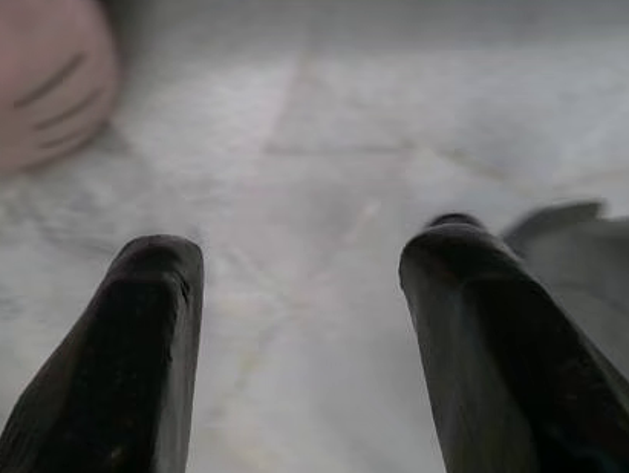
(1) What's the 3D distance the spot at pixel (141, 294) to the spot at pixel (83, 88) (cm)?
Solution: The spot at pixel (83, 88) lies at a distance from the spot at pixel (141, 294) of about 49.2 centimetres.
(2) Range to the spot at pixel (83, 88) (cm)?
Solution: The spot at pixel (83, 88) lies at roughly 51.0 centimetres from the camera.
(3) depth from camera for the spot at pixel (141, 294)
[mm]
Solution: From the lens, the spot at pixel (141, 294) is about 70 millimetres away.
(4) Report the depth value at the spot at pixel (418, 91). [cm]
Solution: The spot at pixel (418, 91) appears at a camera distance of 59.3 centimetres.
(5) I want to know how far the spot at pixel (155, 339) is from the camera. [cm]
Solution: The spot at pixel (155, 339) has a depth from the camera of 6.4 centimetres.
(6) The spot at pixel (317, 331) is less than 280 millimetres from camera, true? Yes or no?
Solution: No.
